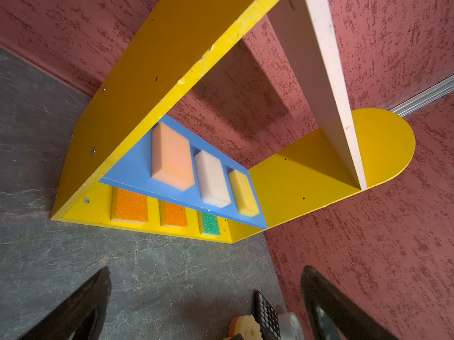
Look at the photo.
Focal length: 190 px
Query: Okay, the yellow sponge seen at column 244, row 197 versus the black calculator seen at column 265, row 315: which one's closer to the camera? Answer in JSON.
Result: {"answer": "yellow sponge"}
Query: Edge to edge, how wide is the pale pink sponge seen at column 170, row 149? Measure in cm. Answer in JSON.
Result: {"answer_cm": 7.4}
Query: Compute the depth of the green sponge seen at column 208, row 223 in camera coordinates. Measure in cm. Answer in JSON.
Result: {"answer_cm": 55.4}
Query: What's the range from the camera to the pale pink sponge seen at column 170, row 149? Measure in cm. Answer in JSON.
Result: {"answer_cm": 32.9}
